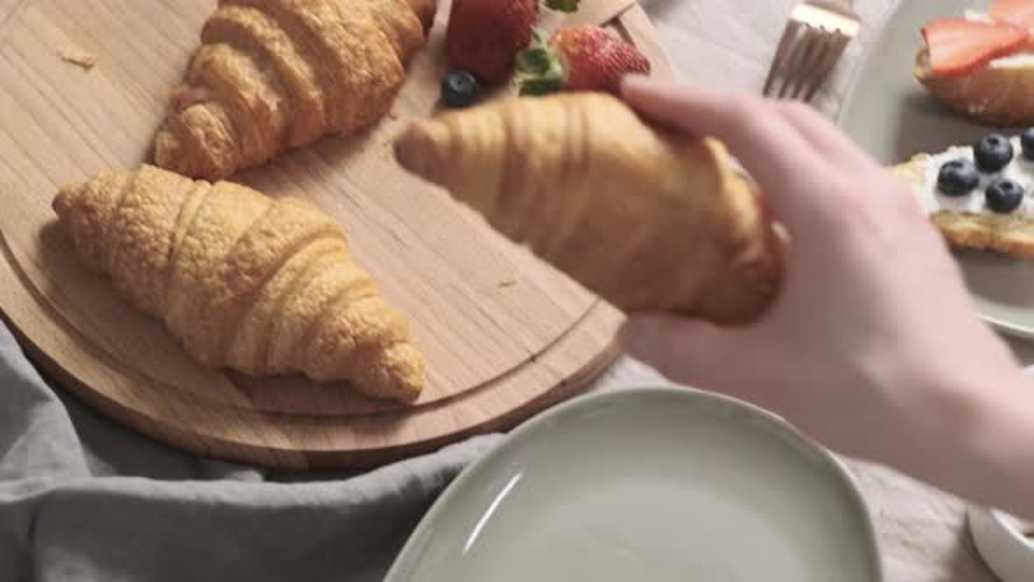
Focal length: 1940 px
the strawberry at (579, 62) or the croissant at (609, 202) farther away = The strawberry
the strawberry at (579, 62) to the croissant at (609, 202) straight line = 0.291 m
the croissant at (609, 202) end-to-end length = 0.114 m
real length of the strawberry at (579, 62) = 0.055 m
